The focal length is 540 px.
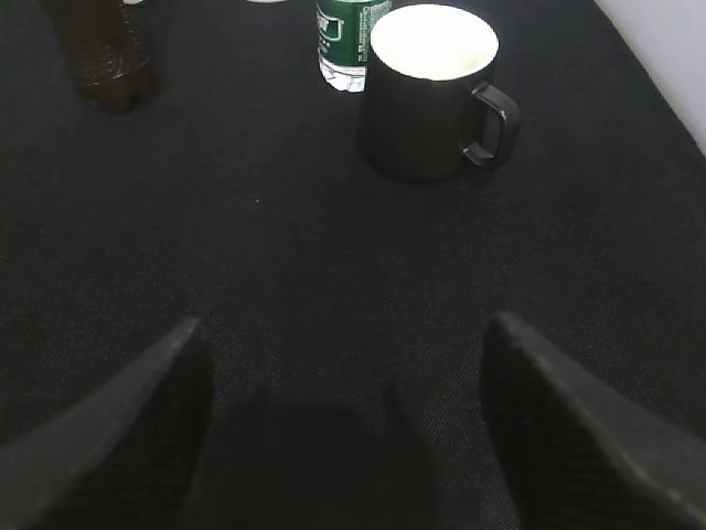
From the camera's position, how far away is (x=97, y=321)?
0.30m

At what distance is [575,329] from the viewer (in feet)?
0.95

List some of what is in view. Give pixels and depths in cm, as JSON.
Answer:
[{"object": "green-labelled bottle", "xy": [348, 39], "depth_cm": 38.0}, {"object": "dark mug", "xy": [430, 94], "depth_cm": 30.4}]

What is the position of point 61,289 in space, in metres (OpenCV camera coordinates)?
(-0.166, 0.025, 0.309)

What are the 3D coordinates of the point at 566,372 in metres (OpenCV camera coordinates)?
(0.034, 0.021, 0.088)

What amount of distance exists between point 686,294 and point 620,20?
265mm

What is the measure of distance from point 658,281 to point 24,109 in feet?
1.44

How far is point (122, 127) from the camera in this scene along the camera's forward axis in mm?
387

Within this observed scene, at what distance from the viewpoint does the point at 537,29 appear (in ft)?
1.48

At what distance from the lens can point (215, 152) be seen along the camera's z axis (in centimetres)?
37.2

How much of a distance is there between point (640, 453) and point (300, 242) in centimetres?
26.9

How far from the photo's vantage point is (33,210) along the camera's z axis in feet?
1.13

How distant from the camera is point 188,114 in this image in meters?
0.40

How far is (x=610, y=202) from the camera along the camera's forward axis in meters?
0.34

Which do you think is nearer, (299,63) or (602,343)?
(602,343)

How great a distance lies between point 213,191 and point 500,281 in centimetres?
18.8

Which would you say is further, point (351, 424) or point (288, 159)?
point (288, 159)
